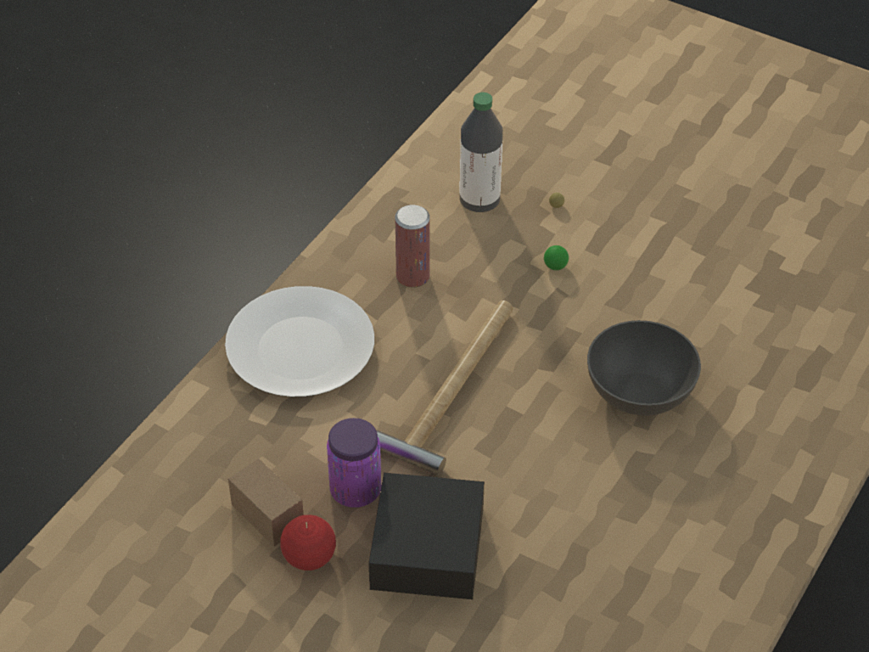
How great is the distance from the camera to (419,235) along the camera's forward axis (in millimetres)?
2574

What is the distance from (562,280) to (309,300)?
1.305 feet

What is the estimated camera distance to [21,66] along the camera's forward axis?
158.17 inches

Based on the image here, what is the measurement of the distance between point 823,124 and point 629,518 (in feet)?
3.042

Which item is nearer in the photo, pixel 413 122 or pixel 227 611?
pixel 227 611

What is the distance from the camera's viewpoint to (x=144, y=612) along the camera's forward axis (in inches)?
88.63

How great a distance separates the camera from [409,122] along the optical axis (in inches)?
152.94

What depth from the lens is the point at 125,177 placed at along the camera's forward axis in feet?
12.319

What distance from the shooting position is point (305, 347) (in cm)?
256.7

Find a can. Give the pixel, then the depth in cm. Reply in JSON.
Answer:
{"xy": [412, 245], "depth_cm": 258.6}

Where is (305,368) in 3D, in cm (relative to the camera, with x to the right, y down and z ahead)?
(-19.3, 6.4, 253.8)

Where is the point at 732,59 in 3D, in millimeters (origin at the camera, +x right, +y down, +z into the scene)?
(534, -476, 3047)

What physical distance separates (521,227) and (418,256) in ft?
0.744

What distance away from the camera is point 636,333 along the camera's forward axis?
2533 mm

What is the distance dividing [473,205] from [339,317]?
32.3 cm

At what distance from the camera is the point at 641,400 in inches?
98.37

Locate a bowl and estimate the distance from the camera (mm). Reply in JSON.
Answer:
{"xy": [643, 367], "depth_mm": 2539}

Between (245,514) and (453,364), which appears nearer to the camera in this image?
(245,514)

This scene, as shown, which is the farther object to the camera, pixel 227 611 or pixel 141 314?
pixel 141 314
